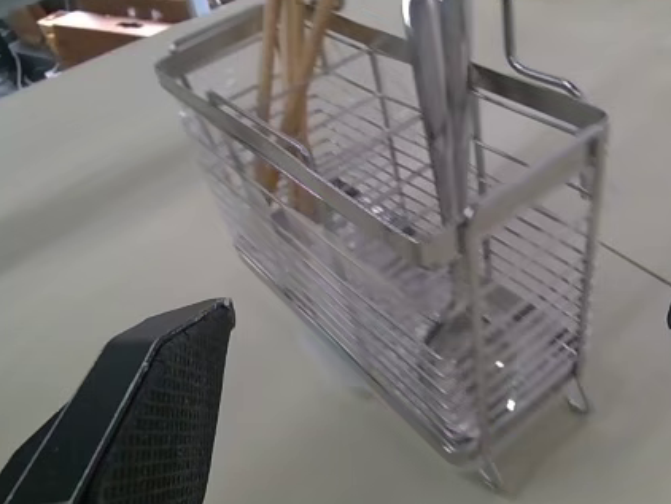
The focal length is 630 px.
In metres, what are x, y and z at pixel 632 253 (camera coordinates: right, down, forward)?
(0.159, 0.001, 0.331)

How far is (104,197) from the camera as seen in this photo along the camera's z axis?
49.0 centimetres

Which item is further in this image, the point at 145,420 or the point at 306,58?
the point at 306,58

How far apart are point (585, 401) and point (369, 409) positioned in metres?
0.098

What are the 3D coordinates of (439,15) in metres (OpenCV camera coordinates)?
(0.037, -0.083, 0.223)

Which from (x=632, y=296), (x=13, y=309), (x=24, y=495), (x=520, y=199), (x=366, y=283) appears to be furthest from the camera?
(x=13, y=309)

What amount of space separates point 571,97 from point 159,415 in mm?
177

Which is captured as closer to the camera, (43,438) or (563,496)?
(43,438)

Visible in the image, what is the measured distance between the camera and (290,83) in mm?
321

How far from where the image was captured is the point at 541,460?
25.5cm

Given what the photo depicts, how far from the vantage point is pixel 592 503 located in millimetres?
237

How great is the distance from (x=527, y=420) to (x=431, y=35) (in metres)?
0.154

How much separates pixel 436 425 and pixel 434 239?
0.124 m

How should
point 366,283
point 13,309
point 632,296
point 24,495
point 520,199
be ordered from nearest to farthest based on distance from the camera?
point 24,495 → point 520,199 → point 366,283 → point 632,296 → point 13,309

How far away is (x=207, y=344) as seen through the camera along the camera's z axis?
88 mm

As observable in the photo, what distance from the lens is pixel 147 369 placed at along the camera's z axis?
7.0cm

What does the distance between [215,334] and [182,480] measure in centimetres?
2.2

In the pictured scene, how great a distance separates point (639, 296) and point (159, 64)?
259 millimetres

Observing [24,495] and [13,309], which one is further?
[13,309]

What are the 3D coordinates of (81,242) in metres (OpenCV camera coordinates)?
(-0.180, -0.006, 0.451)

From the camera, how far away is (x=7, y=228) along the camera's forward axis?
0.489m

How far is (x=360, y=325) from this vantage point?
26.2cm

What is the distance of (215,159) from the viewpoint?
0.318 metres
